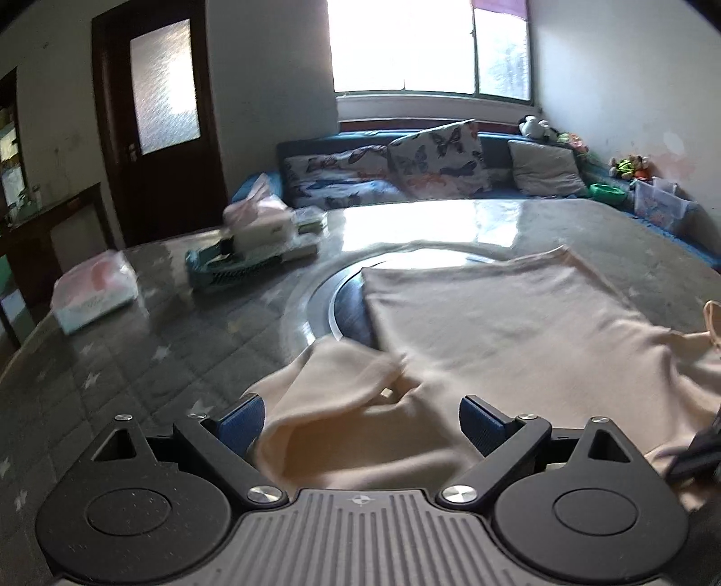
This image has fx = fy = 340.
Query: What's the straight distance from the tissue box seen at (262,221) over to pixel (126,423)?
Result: Approx. 38.6 cm.
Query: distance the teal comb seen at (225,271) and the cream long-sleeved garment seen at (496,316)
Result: Approx. 30.1 cm.
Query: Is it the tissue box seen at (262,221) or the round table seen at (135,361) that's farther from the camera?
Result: The tissue box.
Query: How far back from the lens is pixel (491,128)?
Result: Approx. 229.6 cm.
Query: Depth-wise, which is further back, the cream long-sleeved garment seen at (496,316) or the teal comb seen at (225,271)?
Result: The teal comb.
